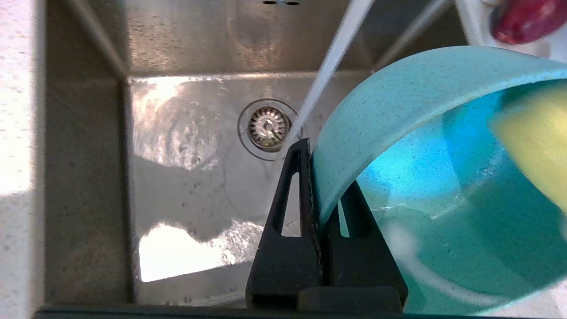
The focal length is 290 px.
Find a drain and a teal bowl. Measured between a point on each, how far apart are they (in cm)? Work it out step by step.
Drain: at (266, 118), depth ≈ 48.0 cm
Teal bowl: at (473, 227), depth ≈ 14.5 cm
Offset across the image ≈ 16.5 cm
Depth offset = 48.0 - 14.5 = 33.5 cm
Straight-line distance = √(offset across the image² + depth offset²) = √(16.5² + 33.5²) = 37.3 cm
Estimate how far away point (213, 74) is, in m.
0.472
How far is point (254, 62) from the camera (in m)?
0.457
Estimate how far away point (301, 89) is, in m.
0.500
